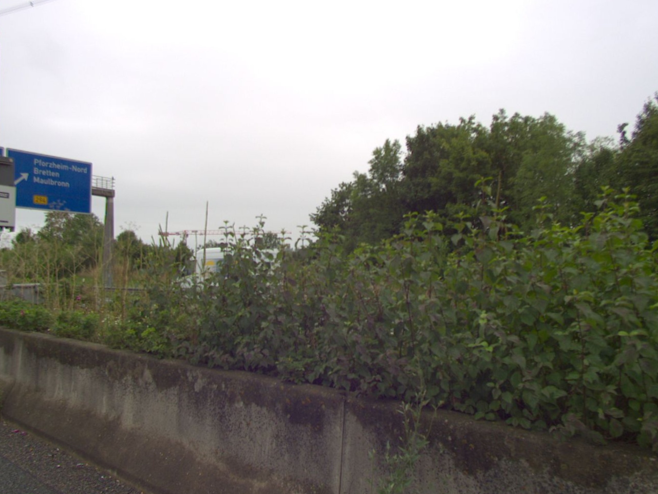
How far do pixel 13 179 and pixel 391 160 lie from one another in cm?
3049

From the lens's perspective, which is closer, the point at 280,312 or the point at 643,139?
the point at 280,312

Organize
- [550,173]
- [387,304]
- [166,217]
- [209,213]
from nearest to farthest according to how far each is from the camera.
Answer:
[387,304]
[209,213]
[166,217]
[550,173]

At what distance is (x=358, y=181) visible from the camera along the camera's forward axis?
36.7 metres

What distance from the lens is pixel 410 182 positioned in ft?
118

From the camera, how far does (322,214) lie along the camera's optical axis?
4393 cm

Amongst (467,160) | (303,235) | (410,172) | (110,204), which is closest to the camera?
(303,235)

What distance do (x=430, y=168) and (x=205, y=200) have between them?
32.6 m

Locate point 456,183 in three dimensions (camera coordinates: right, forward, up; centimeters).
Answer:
(758, 3148, 368)

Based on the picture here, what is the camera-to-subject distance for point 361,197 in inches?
1446

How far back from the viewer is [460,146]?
33.3 metres

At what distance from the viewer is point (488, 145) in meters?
32.6

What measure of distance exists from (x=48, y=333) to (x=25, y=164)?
38546 mm

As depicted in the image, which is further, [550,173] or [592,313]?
[550,173]

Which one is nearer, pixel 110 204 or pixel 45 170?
pixel 45 170

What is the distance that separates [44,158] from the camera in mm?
38496

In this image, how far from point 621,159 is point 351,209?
67.0 feet

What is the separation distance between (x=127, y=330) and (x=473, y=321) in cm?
369

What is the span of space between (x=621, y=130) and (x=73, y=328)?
3391 centimetres

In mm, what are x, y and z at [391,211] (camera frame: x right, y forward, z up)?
(4378, 37050, 2471)

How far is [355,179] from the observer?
126 feet

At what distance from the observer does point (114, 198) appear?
43.6 metres

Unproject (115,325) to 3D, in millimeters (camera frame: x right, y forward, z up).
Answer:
(-2023, 4693, -719)
